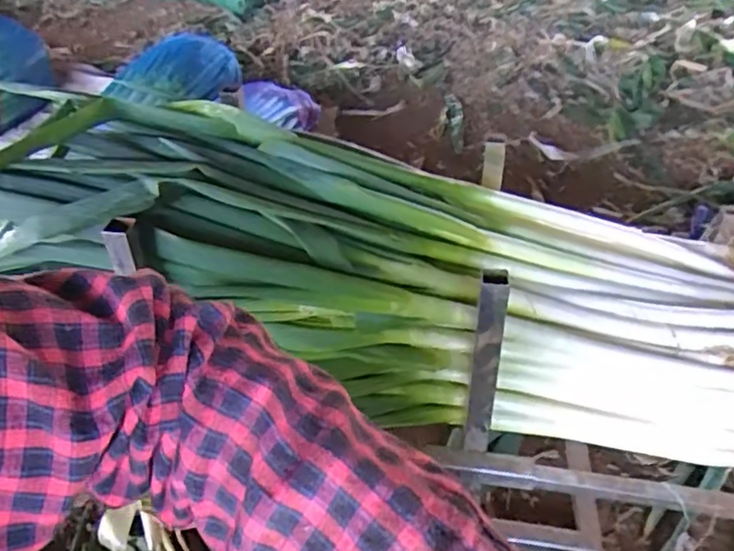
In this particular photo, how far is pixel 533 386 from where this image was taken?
671 mm

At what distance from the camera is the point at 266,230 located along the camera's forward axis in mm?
616

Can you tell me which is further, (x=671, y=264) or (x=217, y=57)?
(x=217, y=57)

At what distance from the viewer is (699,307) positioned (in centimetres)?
67.8

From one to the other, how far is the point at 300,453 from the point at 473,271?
1.404 feet

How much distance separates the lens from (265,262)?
1.974 ft

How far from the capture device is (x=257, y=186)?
0.631 metres

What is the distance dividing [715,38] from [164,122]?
5.756ft

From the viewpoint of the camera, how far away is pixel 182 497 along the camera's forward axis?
295mm

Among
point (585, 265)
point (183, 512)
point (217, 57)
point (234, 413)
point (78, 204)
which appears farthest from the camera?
point (217, 57)

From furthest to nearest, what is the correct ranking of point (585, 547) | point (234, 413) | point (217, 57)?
1. point (217, 57)
2. point (585, 547)
3. point (234, 413)

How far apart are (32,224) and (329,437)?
43.6 cm

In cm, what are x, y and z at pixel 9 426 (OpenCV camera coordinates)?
(-14.0, 5.9, 23.8)

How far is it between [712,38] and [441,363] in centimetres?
169.1

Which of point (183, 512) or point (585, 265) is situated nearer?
point (183, 512)

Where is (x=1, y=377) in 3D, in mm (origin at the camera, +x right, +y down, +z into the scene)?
(-141, 39, 234)

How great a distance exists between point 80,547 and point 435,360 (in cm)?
53.3

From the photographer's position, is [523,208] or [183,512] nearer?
[183,512]

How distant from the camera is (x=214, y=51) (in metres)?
1.536

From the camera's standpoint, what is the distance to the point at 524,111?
171.0 cm

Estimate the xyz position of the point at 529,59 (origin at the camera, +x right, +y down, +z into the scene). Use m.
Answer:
(0.480, -0.640, 1.851)

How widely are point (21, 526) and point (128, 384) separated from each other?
0.074m

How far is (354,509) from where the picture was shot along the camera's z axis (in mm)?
252
